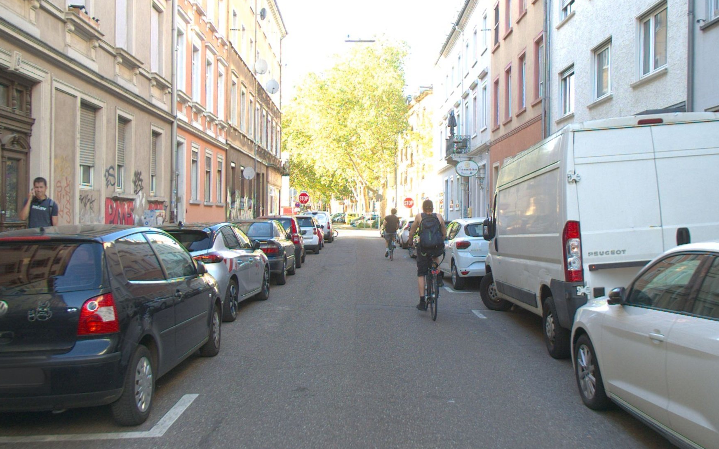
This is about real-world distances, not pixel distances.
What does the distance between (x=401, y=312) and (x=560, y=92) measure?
11.6 metres

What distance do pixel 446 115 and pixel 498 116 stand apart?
15326mm

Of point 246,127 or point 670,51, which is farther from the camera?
point 246,127

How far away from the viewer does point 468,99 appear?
36.4 m

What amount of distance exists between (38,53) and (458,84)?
30.4m

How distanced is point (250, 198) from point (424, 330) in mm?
29168

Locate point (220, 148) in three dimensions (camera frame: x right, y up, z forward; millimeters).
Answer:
(-5911, 3107, 28499)

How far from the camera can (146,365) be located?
5.10 metres

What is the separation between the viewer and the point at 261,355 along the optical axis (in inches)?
294

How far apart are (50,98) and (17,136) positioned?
45.5 inches

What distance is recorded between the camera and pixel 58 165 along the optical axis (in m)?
13.3

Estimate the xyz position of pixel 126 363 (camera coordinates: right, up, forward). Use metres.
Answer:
(-1.65, -0.94, 4.78)

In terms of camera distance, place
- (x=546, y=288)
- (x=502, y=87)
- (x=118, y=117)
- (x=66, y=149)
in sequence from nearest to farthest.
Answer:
(x=546, y=288) < (x=66, y=149) < (x=118, y=117) < (x=502, y=87)

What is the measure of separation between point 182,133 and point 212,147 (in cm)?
458

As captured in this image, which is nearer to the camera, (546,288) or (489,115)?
(546,288)

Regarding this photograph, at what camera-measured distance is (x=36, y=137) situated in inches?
494

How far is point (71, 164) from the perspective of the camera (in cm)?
1382

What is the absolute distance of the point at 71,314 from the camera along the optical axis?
15.2 ft

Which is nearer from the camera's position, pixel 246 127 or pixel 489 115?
pixel 489 115

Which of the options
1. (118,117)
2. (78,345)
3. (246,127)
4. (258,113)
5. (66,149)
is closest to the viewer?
(78,345)

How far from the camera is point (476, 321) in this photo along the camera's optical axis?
10.2 metres

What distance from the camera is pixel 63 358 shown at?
4567 mm

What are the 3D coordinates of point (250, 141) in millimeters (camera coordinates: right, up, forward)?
(-5913, 4272, 36155)
